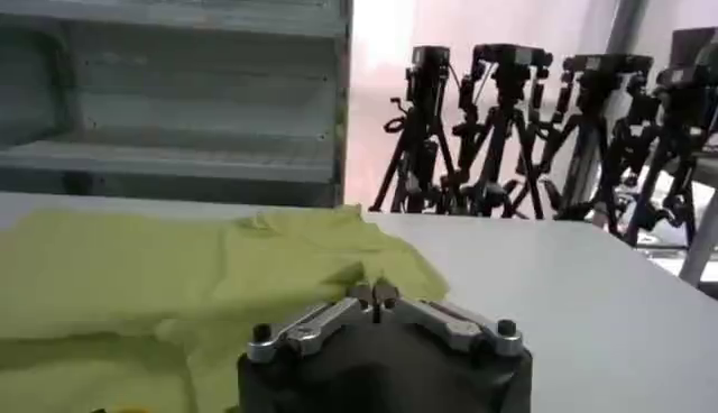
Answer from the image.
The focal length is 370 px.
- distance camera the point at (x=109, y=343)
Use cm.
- I'd say 28.0 centimetres.
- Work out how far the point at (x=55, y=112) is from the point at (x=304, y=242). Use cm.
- Just about 124.7 centimetres.
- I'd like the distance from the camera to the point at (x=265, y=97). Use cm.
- Its depth is about 126.4 centimetres.
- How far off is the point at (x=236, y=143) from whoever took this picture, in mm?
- Maybe 1199 millimetres.
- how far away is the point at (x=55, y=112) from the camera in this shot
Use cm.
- I'd say 119.8 centimetres.
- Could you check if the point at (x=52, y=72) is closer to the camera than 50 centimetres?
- no
